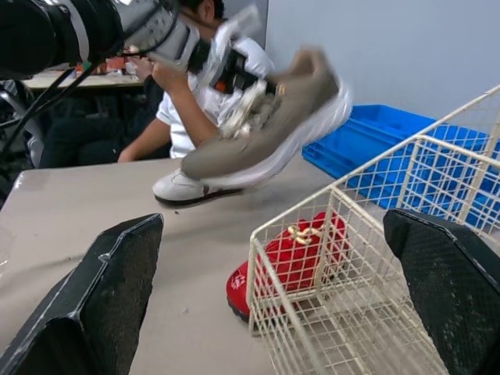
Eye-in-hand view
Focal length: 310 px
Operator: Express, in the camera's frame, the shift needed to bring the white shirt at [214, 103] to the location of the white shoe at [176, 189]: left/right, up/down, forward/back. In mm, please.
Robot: left by 18 millimetres, then down by 236 millimetres, then back by 361 millimetres
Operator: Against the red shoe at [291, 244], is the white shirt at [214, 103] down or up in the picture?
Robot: up
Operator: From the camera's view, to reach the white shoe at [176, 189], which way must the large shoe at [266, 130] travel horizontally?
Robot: left
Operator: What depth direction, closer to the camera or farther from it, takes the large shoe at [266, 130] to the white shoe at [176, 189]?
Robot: farther
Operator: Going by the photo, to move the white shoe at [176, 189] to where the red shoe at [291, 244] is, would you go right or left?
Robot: right
